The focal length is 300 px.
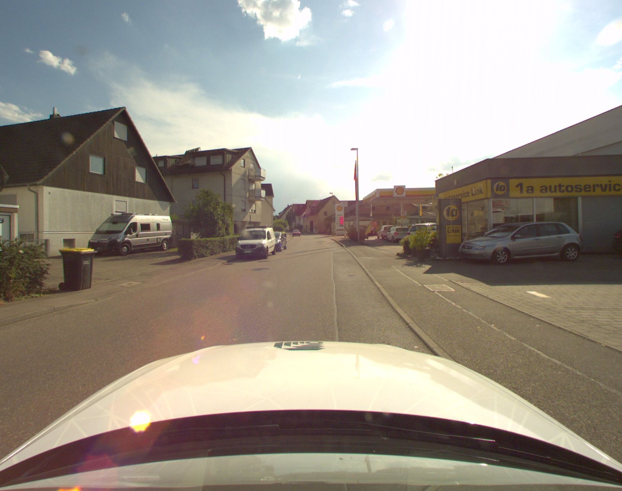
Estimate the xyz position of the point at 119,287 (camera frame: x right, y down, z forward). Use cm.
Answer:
(-534, 114, 815)

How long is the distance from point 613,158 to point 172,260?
67.6 feet

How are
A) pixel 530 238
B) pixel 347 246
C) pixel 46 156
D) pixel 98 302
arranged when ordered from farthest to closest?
pixel 347 246
pixel 46 156
pixel 530 238
pixel 98 302

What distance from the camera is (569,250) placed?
459 inches

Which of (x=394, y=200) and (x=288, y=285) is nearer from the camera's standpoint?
(x=288, y=285)

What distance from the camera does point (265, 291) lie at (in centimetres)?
761

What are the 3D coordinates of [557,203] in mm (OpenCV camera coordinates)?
(11171, -1941, 14343)

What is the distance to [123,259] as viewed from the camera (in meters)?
15.3

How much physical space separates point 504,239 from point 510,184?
3.29 m

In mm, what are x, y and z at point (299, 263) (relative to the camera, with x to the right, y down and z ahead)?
(-616, 822, 14033)

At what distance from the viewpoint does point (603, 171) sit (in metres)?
13.5

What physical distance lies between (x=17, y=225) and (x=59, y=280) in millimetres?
7044

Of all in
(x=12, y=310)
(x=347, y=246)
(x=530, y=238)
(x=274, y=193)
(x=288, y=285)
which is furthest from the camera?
(x=274, y=193)

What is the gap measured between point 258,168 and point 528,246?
3630 cm

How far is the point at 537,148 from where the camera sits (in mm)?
20603

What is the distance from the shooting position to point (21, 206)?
1590 centimetres

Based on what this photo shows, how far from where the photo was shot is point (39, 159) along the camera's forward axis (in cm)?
1700

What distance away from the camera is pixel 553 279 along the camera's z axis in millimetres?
8541

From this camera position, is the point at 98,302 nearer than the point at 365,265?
Yes

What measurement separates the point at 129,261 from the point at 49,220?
19.9 ft

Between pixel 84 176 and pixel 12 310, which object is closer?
pixel 12 310

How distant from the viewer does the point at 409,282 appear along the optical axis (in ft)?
27.4

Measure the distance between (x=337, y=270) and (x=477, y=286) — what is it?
5085 mm
